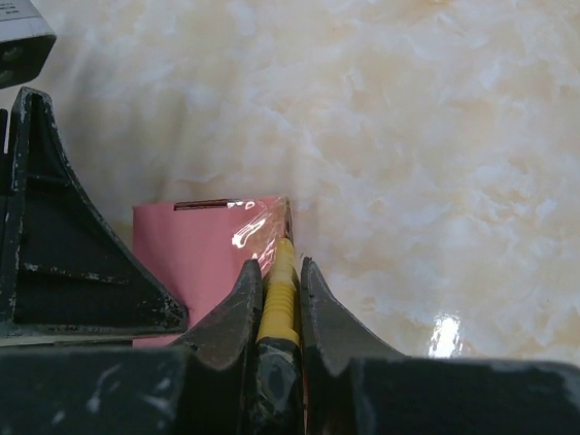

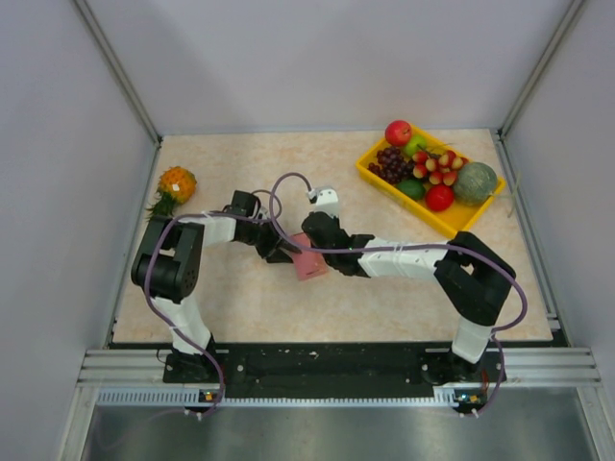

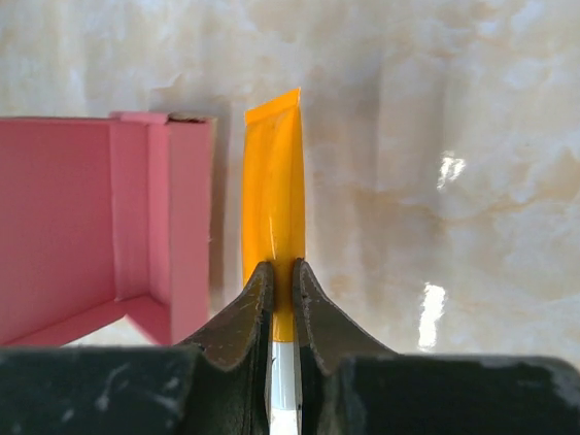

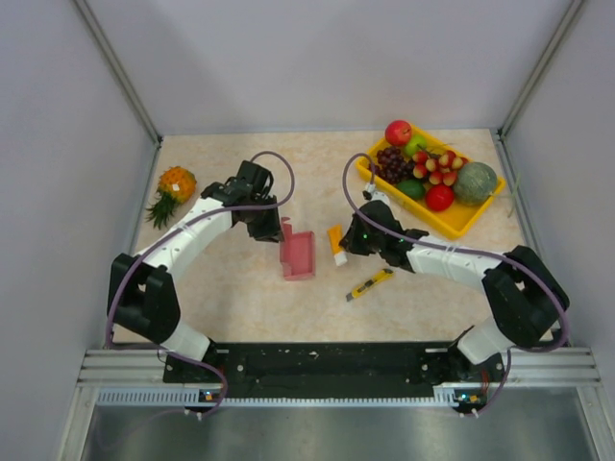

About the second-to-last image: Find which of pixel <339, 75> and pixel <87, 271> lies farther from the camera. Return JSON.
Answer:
{"estimate": "pixel <87, 271>"}
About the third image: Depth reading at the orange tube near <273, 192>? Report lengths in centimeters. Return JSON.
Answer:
{"estimate_cm": 14.3}
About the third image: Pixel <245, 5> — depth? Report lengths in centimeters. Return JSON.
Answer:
{"estimate_cm": 21.6}
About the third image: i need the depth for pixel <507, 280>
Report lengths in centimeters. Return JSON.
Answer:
{"estimate_cm": 17.2}
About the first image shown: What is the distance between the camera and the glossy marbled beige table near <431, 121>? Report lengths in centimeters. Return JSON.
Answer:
{"estimate_cm": 23.0}
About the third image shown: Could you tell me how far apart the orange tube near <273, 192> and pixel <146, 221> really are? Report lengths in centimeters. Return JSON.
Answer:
{"estimate_cm": 15.6}
